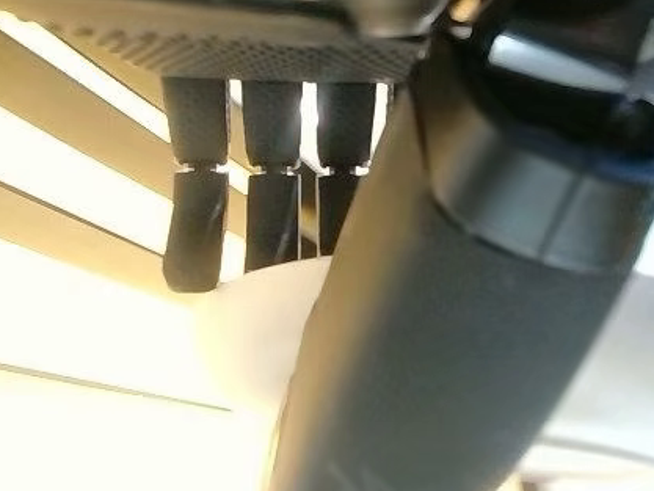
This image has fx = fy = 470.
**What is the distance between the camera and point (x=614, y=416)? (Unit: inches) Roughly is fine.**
Approximately 4 inches

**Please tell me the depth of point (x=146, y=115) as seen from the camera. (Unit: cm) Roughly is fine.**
Approximately 63 centimetres

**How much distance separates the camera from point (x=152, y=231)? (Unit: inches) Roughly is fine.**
Approximately 27 inches

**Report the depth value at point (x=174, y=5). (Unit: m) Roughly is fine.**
Approximately 0.06 metres

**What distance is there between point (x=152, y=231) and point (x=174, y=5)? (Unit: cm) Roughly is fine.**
Approximately 66 centimetres

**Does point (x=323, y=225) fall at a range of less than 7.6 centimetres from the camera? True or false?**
False

